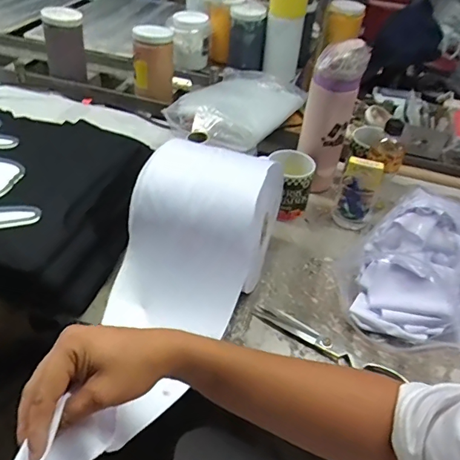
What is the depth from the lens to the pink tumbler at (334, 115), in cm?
79.8
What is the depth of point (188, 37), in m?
1.196
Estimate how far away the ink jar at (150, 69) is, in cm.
108.9
